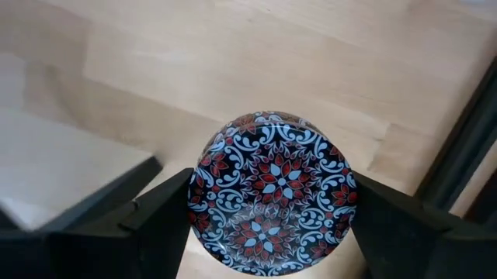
### Does the squat round candle stick holder at pixel <269, 192> lie closer than 52 millimeters to the tips of the claw? Write 1 for yes and 0 for no.
1

